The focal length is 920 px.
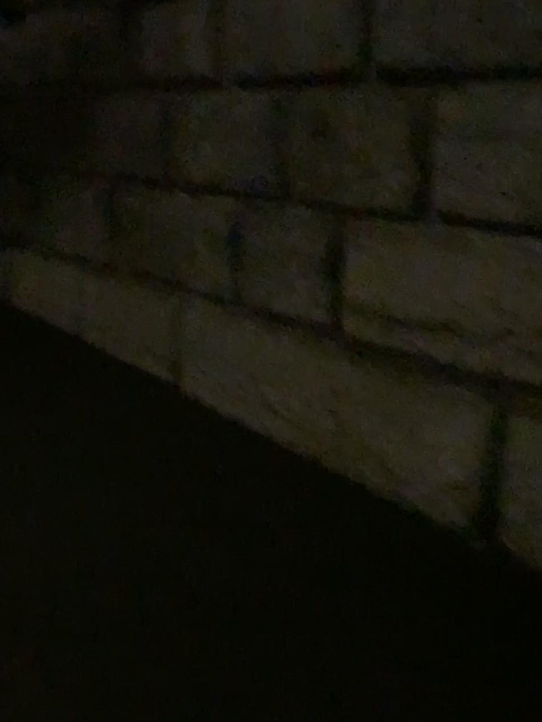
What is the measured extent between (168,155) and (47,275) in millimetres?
1259

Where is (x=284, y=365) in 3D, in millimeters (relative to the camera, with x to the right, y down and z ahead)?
(52, 17, 3578)

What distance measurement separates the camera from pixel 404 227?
3005 mm

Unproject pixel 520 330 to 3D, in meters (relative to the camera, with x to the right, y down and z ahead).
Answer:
(0.74, -0.09, 2.68)

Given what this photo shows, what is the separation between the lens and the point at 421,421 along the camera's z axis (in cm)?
305

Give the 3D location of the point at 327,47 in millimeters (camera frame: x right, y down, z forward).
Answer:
(198, -1107, 3181)

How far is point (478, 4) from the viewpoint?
263cm

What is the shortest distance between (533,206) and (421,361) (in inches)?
26.0

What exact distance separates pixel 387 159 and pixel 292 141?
21.2 inches

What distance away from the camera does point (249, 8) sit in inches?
138

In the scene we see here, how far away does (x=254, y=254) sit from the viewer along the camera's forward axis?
3.71 meters

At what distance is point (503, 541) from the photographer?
2.80m

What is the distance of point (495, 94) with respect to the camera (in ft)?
8.60

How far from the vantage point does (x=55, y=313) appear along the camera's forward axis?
16.3 ft

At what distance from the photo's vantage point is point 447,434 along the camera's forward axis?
2.97 meters
